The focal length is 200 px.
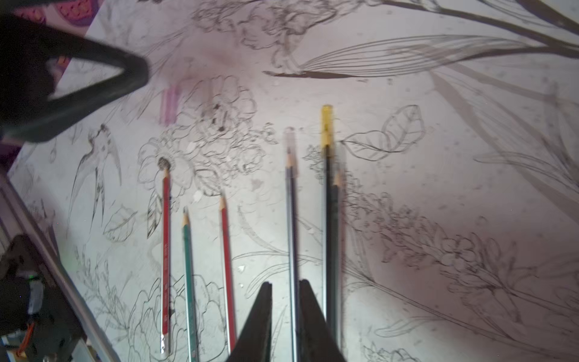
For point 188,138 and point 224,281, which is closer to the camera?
point 224,281

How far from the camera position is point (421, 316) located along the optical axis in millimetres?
143

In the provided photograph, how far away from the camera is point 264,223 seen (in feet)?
0.63

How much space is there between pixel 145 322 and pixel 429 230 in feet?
0.93

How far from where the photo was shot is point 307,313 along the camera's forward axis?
0.07m

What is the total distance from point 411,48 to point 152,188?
12.07 inches

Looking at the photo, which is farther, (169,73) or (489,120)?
(169,73)

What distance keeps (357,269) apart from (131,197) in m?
0.27

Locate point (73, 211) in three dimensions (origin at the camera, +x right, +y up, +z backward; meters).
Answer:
(-0.299, -0.045, -0.288)

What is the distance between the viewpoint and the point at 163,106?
26.9 cm

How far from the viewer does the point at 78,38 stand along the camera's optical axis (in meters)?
0.12

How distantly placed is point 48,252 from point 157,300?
212mm

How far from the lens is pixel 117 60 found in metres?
0.12

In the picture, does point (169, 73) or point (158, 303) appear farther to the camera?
point (169, 73)

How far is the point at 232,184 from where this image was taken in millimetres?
213

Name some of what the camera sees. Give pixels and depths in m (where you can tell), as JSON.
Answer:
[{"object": "yellow-capped pencil", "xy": [327, 187], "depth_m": 0.180}, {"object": "table", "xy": [438, 156], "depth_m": 0.158}, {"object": "clear cover", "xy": [289, 138]}]

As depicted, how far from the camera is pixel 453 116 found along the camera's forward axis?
0.526ft

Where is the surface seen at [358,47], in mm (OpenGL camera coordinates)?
(72, 117, -197)
